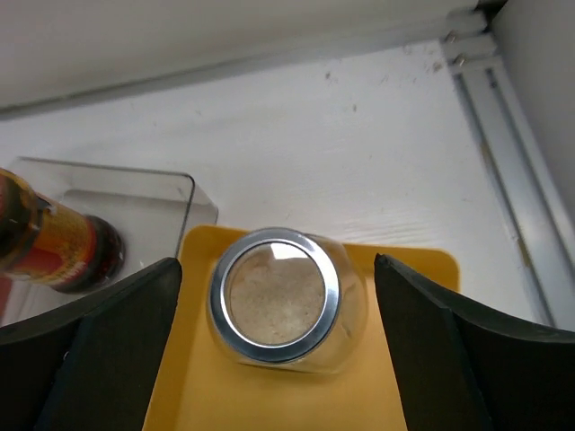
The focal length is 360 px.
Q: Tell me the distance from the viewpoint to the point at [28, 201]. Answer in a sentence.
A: It's 203 mm away.
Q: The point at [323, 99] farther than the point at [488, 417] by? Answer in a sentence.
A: The point at [323, 99] is farther by 266 mm.
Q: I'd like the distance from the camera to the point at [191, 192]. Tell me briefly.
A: Depth: 289 mm.
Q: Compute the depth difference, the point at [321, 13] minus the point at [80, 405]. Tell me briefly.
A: 259 mm farther.
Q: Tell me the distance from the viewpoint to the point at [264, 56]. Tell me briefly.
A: Somewhere near 363 mm.
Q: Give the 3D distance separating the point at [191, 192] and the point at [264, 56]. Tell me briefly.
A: roughly 172 mm
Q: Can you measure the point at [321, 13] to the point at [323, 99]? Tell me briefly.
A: 85 mm
